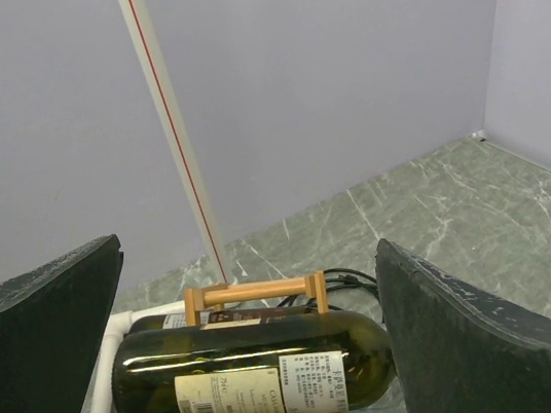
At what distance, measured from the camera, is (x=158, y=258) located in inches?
31.20

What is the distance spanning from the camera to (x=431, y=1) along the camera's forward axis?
79.3 centimetres

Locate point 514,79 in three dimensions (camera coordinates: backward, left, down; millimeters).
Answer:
(-898, -484, -257)

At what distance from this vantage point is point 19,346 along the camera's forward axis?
0.286 ft

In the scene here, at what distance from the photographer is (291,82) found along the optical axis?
2.450ft

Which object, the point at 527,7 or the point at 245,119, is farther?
the point at 527,7

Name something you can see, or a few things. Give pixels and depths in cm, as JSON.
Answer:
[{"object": "green white-labelled bottle", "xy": [252, 368], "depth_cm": 32.6}]

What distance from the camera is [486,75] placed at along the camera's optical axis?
94.5 centimetres

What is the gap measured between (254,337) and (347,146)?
58.8cm

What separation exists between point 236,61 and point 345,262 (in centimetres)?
37.2

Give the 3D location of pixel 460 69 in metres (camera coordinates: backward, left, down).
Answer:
(-0.902, -0.376, -0.280)

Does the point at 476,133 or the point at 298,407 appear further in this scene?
the point at 476,133

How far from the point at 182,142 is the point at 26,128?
9.71 inches

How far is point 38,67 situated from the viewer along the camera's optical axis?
0.572 meters

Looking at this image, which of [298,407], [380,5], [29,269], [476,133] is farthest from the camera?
[476,133]

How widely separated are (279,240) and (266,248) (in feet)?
0.089

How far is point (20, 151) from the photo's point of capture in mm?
610

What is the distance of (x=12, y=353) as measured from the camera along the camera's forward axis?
3.35 inches
